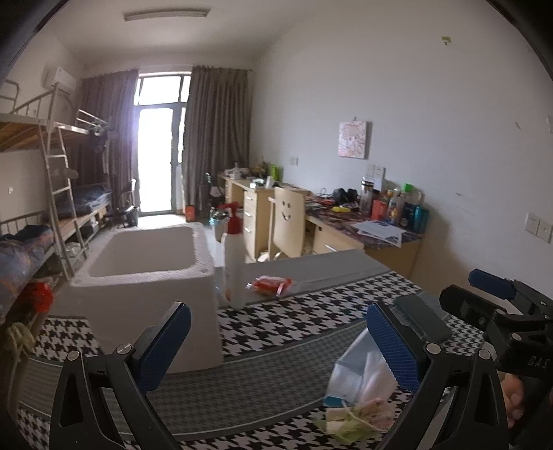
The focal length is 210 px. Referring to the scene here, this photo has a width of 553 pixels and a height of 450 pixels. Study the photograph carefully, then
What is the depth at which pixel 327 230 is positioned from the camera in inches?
38.33

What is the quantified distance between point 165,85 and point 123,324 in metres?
4.050

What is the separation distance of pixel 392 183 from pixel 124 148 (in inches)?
142.60

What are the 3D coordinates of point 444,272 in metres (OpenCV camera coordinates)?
(0.928, 0.175, 0.903)

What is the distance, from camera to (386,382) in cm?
20.0

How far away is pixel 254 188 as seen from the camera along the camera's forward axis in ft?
5.929

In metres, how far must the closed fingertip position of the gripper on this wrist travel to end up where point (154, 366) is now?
0.084

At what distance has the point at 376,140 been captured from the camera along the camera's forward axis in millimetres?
1223

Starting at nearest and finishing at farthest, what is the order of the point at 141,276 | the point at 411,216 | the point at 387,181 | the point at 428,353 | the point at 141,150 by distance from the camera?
the point at 428,353, the point at 141,276, the point at 411,216, the point at 387,181, the point at 141,150

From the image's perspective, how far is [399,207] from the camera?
1.067 meters

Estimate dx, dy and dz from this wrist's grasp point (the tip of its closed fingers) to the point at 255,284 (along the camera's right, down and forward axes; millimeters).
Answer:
(-44, 55, 305)

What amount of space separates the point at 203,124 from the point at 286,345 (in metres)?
3.656

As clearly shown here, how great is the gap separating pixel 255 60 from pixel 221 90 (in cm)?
94.5

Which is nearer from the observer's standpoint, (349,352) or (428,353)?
(428,353)

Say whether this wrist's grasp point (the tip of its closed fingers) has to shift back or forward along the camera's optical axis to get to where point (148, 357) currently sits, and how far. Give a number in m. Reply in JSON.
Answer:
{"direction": "back", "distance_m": 0.070}

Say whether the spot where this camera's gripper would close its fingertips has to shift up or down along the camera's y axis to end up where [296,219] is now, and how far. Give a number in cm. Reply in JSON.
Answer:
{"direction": "up", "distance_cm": 15.3}

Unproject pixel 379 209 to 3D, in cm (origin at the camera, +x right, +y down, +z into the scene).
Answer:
(59.7, -18.8, 113.6)

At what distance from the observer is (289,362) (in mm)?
275

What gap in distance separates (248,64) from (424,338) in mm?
4304

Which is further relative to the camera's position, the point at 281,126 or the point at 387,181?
the point at 281,126

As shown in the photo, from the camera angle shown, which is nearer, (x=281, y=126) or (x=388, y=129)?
(x=388, y=129)

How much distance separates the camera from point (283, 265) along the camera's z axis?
0.558m

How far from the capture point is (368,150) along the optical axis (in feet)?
4.294

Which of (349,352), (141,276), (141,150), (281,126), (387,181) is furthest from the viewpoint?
(141,150)

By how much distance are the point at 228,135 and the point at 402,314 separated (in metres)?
3.670

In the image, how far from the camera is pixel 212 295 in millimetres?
208

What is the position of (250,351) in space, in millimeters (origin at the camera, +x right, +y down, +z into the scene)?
(-40, 166, 288)
